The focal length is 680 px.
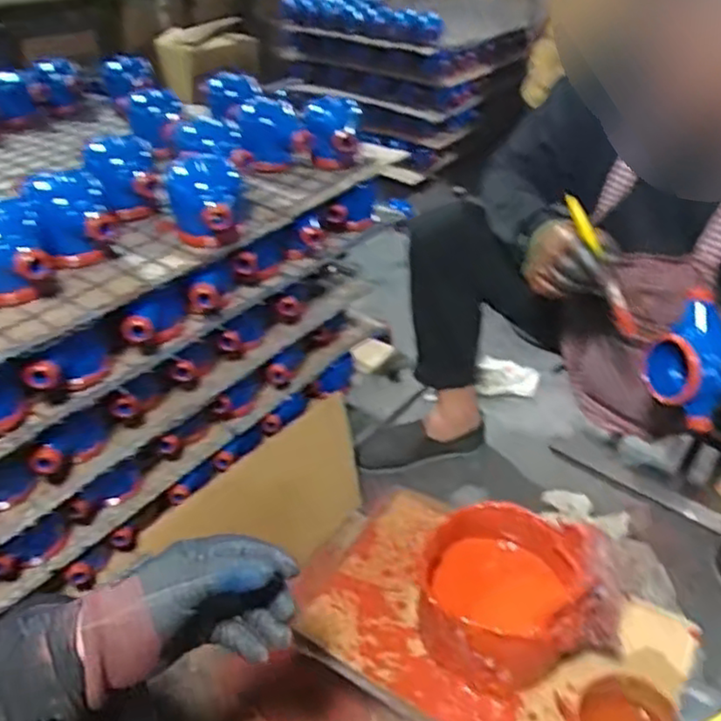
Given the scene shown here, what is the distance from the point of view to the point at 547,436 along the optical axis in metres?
1.397

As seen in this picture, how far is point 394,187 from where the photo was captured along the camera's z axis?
2439mm

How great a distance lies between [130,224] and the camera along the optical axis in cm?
80.0

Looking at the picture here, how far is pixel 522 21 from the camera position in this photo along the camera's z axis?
2310 millimetres

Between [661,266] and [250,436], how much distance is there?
0.621m

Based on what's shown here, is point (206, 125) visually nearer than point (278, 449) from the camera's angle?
Yes

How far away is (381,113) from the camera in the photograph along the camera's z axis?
2.412m

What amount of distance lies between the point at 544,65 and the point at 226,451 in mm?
1704

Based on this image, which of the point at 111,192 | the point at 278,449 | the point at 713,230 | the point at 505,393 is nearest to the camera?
the point at 111,192

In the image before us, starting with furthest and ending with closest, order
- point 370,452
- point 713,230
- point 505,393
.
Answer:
point 505,393
point 370,452
point 713,230

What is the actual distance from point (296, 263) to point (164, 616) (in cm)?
58.2

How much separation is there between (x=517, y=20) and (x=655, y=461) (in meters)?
1.685

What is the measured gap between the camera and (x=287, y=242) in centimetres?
89.7

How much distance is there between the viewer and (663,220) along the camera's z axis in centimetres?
120.5

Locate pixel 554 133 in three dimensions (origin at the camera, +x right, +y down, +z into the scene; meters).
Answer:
(0.300, -0.352, 1.053)

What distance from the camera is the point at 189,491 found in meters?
0.916

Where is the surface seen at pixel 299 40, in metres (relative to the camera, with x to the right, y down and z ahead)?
(-0.205, -1.082, 2.302)

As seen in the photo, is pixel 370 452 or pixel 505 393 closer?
pixel 370 452

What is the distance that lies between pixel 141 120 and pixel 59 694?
2.537 ft

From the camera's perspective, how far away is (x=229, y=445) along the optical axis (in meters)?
0.954

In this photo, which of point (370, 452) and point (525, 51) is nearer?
point (370, 452)

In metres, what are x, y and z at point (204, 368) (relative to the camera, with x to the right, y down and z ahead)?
(-0.201, 0.011, 0.879)

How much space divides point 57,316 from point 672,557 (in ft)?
3.845
